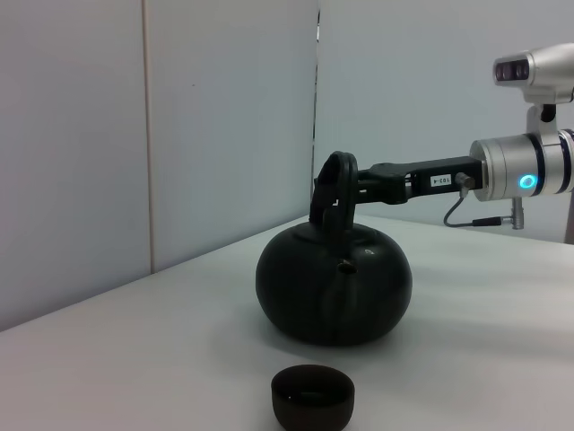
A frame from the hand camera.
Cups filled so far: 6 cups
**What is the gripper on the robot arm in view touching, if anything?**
The black kettle's handle

**Where along the depth axis is the teapot at (333, 287), counting from the camera, in m? Reply in plain English.**
0.411 m.

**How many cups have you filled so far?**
I have filled 6 cups so far.

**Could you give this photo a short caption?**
Robot arm at a black kettle

**Which one is closer to the lens, the pale panelled wall at (179, 136) or the spot at (322, 51), in this image? Reply in plain English.**
The closer one is the pale panelled wall at (179, 136).

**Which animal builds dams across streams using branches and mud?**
The beaver

**Say the depth of the handle at (326, 192). I need it in m. Reply in plain English.**
Somewhere near 0.453 m.

**what depth is the spot at (445, 380) at
I need it in m. Reply in plain English.**
That's 0.399 m.

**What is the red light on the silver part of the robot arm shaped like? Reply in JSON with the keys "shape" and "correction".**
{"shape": "ring", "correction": "The light is blue, not red."}

